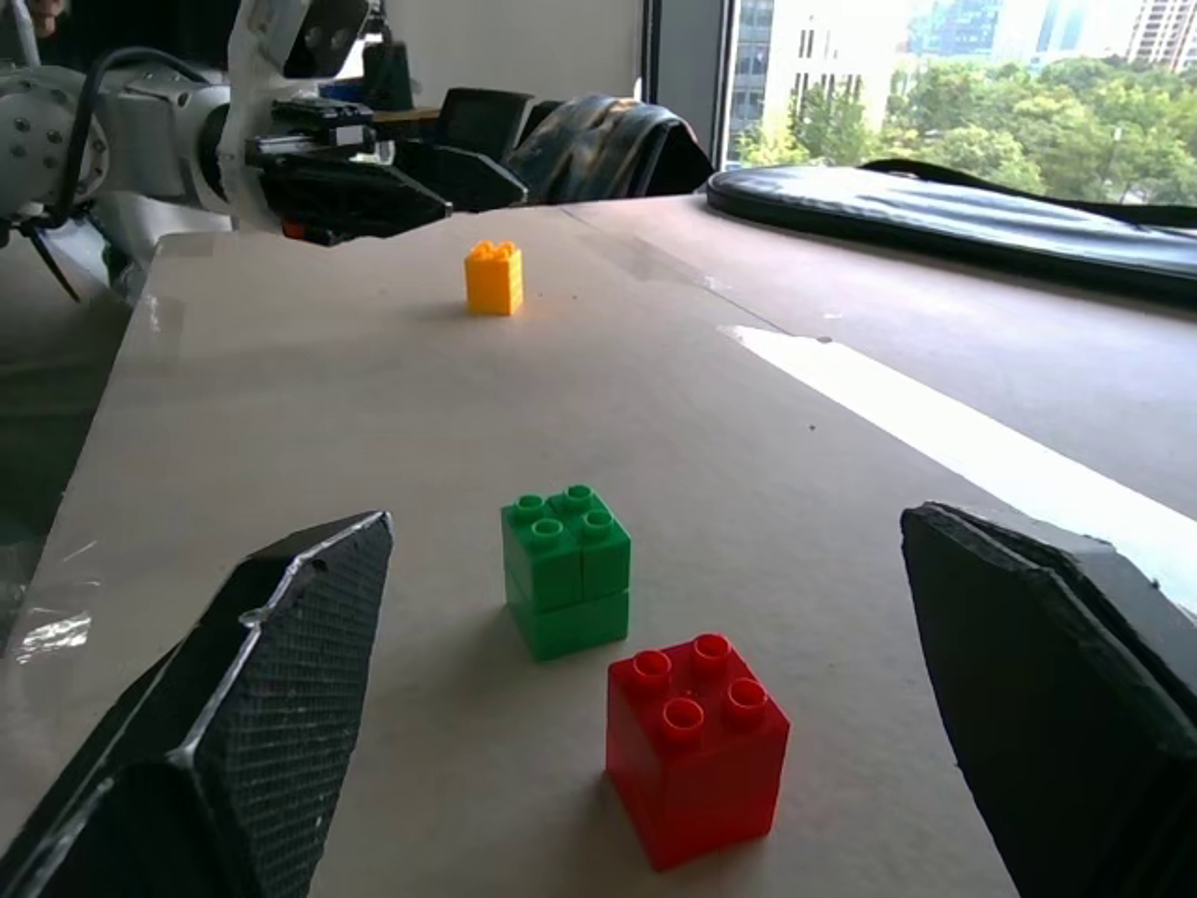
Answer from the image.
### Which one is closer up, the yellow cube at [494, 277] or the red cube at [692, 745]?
The red cube.

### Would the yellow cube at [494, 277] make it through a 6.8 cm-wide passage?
Yes.

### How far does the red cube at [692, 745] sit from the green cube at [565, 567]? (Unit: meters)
0.070 m.

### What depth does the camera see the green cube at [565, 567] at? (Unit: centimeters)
21.1 cm.

